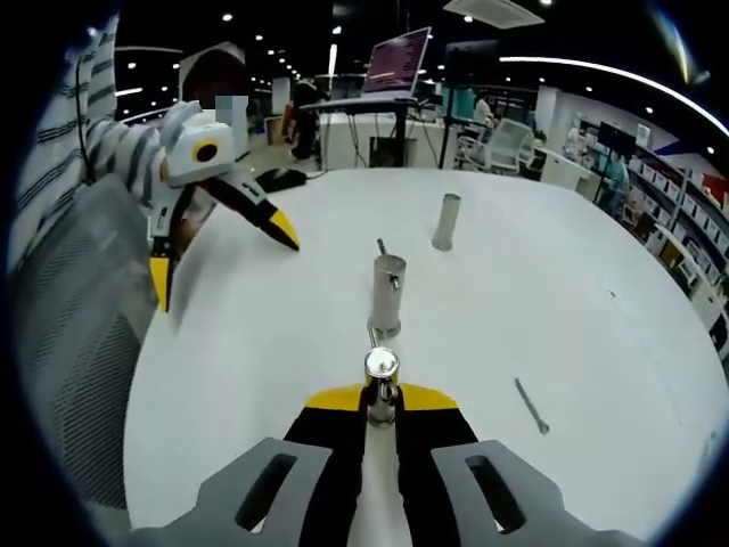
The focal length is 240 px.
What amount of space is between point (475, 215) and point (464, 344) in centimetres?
25.6

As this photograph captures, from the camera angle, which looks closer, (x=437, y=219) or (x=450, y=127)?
(x=437, y=219)

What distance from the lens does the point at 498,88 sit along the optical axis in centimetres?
353.4

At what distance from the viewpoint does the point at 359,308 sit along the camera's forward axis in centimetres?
20.5

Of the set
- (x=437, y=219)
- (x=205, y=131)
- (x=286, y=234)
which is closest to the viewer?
(x=205, y=131)

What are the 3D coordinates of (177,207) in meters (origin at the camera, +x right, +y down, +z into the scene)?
(-0.196, -0.071, 0.172)

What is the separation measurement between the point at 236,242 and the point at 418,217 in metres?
0.26

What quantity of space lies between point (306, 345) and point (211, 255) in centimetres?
19.2

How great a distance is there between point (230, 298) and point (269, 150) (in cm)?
488.1

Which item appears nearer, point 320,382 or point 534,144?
point 320,382

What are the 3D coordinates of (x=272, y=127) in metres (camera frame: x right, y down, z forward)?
(-2.117, -3.149, 3.954)

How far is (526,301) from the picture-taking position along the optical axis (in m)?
0.22

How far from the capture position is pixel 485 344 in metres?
0.18

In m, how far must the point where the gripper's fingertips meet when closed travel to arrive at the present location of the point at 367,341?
0.06

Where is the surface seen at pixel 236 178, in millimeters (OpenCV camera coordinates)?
(-157, -115, 225)

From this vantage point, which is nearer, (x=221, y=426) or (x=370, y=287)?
(x=221, y=426)

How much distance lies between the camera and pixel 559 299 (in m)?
0.22

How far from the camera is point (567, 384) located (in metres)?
0.14

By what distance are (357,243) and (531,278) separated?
8.43 inches

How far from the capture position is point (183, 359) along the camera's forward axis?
14.7 cm

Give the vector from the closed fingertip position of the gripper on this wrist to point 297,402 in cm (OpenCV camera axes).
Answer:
(-5.5, 1.9, 1.3)

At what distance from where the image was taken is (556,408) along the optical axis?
0.13 metres

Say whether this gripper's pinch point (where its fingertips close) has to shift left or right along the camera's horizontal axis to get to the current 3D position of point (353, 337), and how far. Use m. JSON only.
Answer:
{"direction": "left", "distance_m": 0.021}

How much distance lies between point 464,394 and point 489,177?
60.3 centimetres

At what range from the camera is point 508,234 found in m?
0.32

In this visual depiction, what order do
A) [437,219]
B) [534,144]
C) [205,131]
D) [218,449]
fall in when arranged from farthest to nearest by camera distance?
[534,144] → [437,219] → [205,131] → [218,449]

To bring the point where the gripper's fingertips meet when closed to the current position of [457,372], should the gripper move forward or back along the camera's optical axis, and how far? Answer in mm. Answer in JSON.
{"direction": "forward", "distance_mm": 35}
